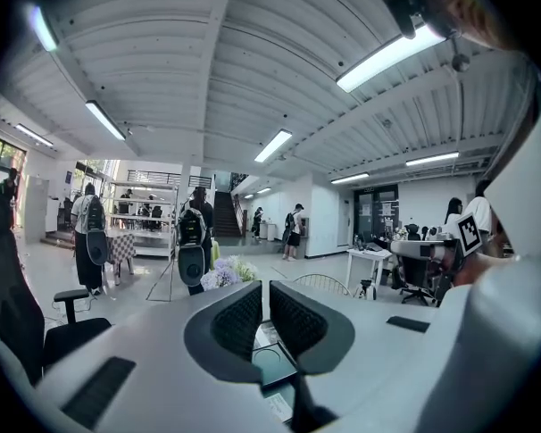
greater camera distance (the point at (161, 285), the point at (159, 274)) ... The point at (159, 274)
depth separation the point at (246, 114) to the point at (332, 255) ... 8.4 ft
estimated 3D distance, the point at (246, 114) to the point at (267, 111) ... 1.2 ft
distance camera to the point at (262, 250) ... 15.0 ft
